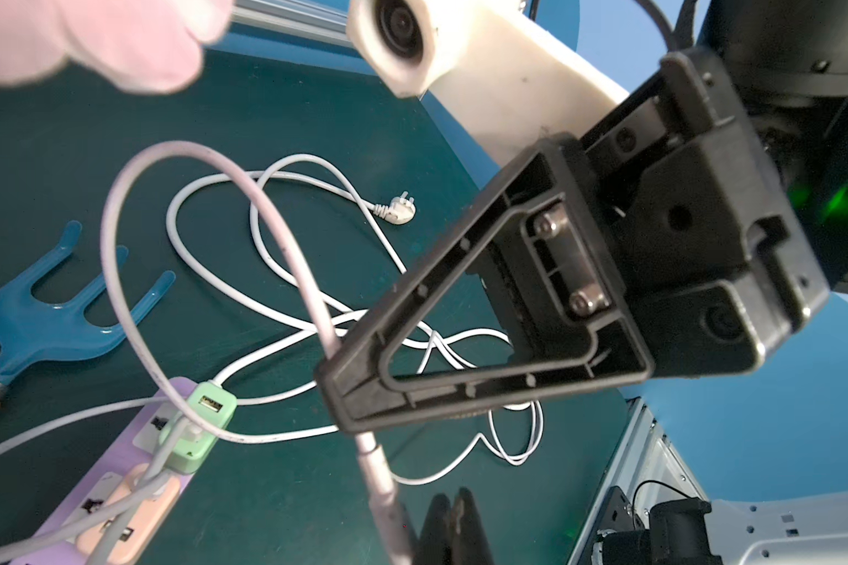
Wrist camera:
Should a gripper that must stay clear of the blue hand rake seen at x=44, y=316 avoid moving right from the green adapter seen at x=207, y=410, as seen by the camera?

no

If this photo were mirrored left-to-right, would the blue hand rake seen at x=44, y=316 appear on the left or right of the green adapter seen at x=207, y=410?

right

